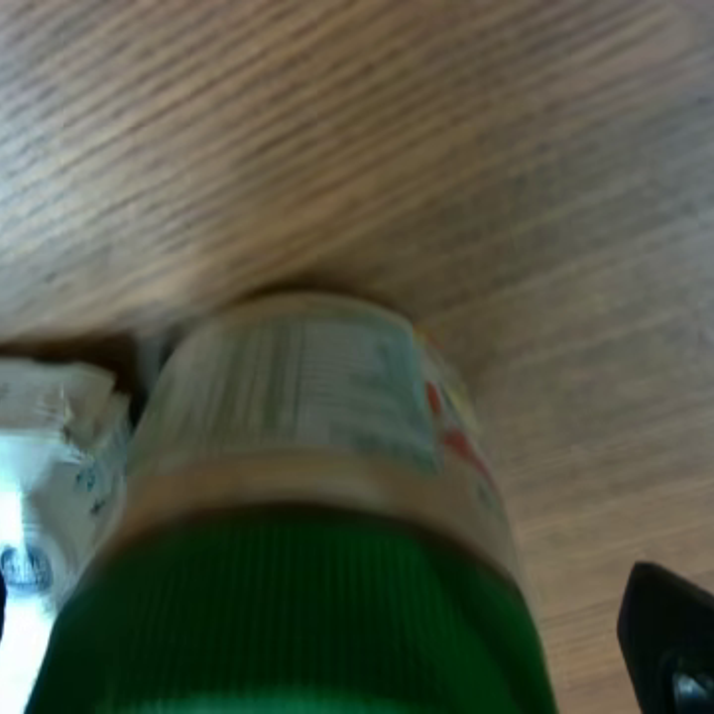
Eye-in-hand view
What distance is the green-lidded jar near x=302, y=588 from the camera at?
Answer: 2.6 inches.
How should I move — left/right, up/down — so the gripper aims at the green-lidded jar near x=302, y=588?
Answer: 0.0 inches left; 0.9 inches up.
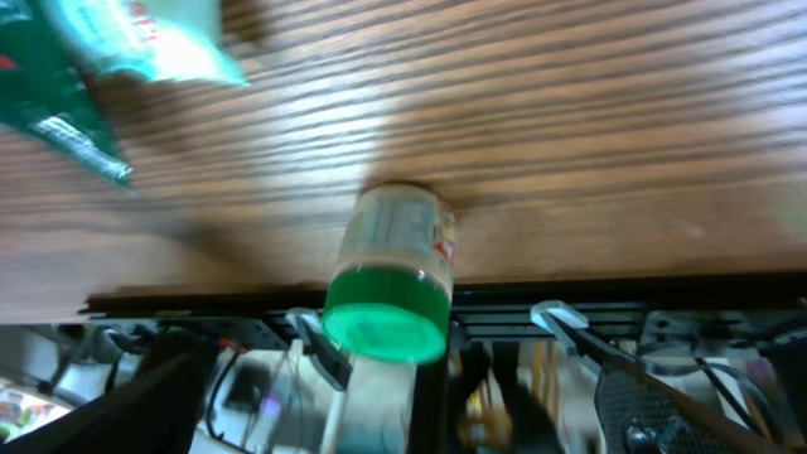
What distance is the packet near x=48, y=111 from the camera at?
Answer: 8.1 inches.
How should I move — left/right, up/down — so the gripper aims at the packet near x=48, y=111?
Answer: 7.1 inches left; 1.5 inches up.
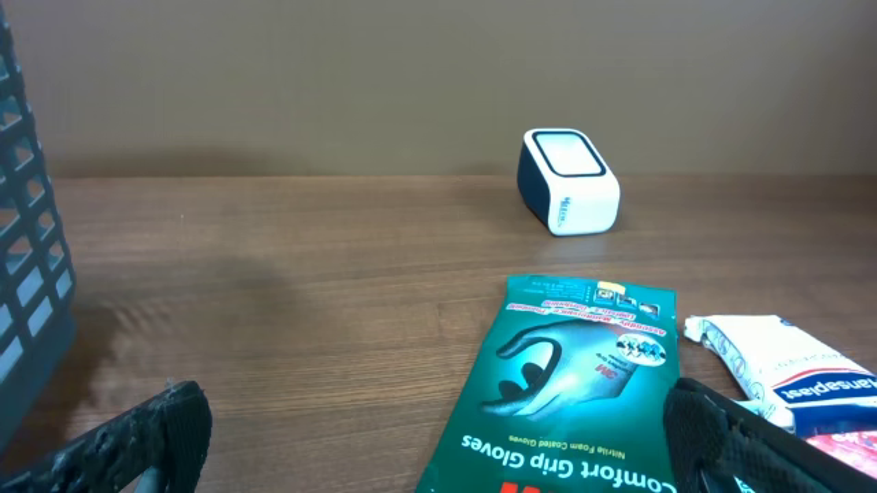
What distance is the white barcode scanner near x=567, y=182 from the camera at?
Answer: 18.9 inches.
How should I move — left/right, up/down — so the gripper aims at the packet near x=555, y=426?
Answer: 2.6 inches right; 5.3 inches down.
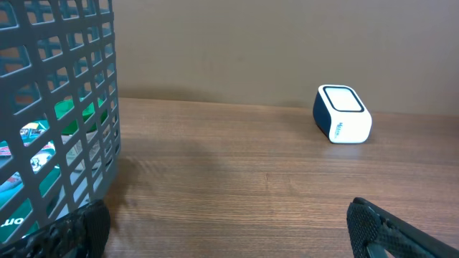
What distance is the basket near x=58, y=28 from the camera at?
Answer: 6.7 inches.
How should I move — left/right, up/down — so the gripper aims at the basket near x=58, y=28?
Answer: 5.0 inches left; 2.5 inches up.
